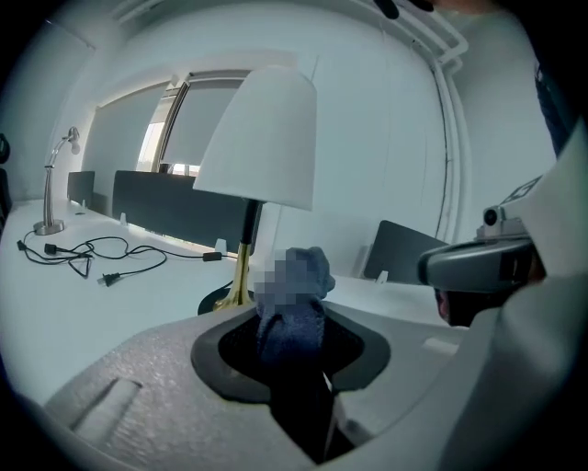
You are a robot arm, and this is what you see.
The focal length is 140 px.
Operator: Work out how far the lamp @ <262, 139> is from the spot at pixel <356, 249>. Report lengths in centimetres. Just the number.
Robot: 61.5
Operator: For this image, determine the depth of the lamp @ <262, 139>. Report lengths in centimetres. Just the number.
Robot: 11.3
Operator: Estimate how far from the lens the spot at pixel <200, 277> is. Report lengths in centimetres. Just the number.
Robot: 30.4
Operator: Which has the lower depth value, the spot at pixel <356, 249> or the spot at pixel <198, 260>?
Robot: spot at pixel <198, 260>
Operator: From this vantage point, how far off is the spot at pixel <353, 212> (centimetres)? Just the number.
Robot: 58.2
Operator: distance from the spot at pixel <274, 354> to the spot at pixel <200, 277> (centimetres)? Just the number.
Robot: 32.1
